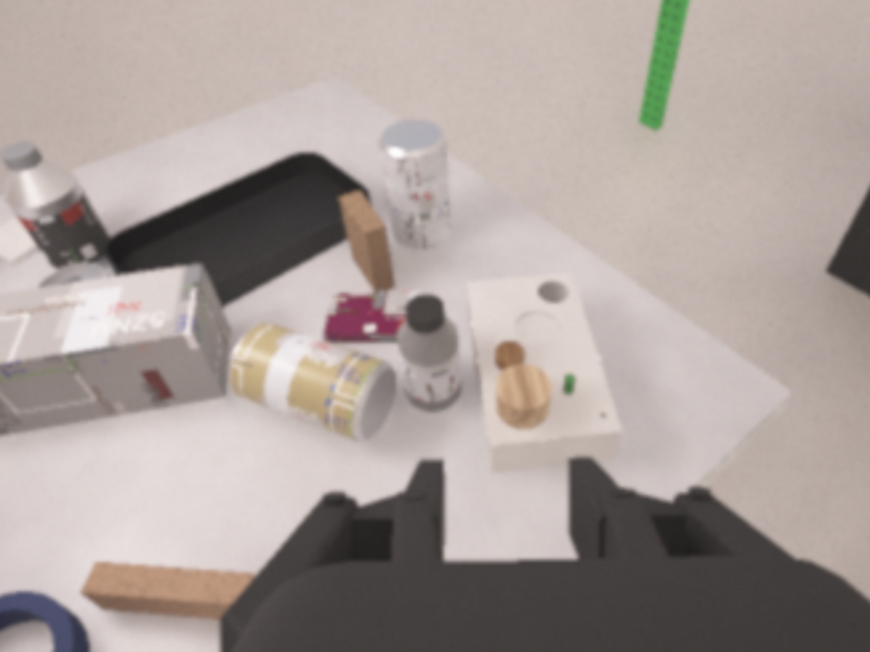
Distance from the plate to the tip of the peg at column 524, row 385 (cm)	2.7
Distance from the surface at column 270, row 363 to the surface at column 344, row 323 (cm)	10.6
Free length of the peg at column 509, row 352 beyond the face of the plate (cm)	1.1
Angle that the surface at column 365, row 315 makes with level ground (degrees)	0
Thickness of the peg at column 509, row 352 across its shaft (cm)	2.5
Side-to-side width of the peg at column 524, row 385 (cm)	4.1
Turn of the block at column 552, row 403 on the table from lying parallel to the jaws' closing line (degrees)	85
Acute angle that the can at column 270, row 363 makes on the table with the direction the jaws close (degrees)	23
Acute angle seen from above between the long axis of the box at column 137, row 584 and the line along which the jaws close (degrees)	6
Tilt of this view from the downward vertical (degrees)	42
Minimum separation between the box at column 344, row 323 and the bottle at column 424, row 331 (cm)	2.9
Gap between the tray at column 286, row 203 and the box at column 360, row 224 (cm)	3.0
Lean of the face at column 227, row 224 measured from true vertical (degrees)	88
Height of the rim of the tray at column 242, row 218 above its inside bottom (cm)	2.9
